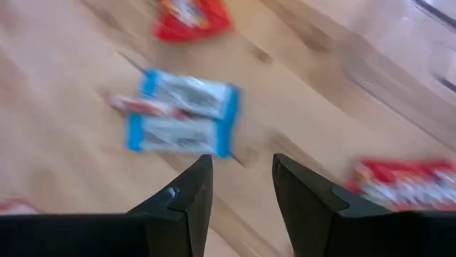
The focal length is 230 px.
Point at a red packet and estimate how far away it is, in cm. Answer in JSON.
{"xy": [194, 18], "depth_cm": 20.5}
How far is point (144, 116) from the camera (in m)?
0.205
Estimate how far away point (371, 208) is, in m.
0.059
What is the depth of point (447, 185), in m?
0.158
